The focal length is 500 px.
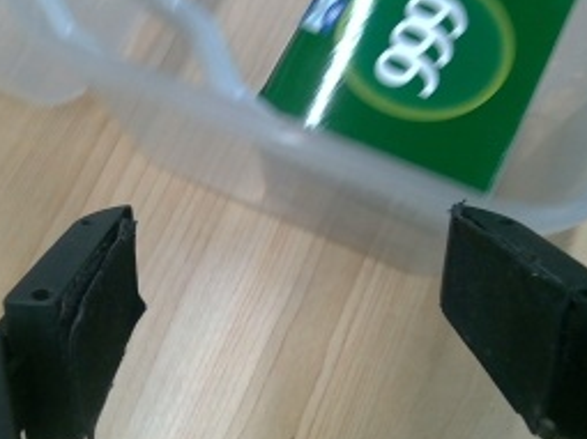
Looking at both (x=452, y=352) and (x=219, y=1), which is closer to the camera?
(x=452, y=352)

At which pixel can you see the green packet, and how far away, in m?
(424,49), 0.182 m

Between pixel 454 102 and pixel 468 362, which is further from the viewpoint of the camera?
pixel 468 362

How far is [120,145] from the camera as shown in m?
0.24

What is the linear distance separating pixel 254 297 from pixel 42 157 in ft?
0.42

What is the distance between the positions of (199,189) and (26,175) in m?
0.09

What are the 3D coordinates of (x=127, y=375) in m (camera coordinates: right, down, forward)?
(-0.072, 0.068, 0.210)

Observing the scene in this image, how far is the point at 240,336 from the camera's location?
0.21 metres

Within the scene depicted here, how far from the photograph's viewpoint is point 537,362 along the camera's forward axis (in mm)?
79

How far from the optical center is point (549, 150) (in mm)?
233

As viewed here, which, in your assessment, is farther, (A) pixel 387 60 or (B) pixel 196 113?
(A) pixel 387 60

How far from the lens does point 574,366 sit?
7.5 cm

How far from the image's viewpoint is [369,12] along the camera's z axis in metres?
0.18

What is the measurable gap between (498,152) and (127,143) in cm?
16.4

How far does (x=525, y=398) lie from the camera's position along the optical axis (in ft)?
0.27

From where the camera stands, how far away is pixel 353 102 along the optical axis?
0.18 m

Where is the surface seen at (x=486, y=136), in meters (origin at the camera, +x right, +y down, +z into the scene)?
(0.064, -0.028, 0.176)

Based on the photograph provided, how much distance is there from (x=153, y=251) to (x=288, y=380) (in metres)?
0.08
